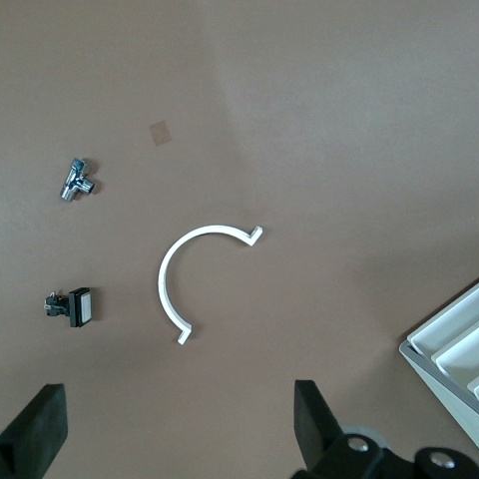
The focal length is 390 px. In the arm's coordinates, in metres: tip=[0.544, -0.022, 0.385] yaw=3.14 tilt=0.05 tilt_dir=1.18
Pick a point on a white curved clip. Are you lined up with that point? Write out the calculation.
White curved clip: pixel (250, 239)
Spot straight below the gripper: (204, 251)
Gap right in the image ≈ 0.064 m
Gap up in the image ≈ 0.019 m
Image right, in the arm's axes = (cos(yaw), sin(yaw)) = (cos(3.14), sin(3.14)) = (-1.000, 0.002)
Image up, in the arm's axes = (-sin(yaw), cos(yaw)) = (-0.002, -1.000)
Move = gap right × image right + gap up × image up = 0.064 × (-1.000, 0.002) + 0.019 × (-0.002, -1.000) = (-0.064, -0.019) m
Target = tip + move = (0.544, -0.022) + (-0.064, -0.019) = (0.480, -0.041) m
Length of the move = √((-0.064)² + (-0.019)²) = 0.067 m
Lined up (within 0.02 m)? 0.067 ≥ 0.02, so no
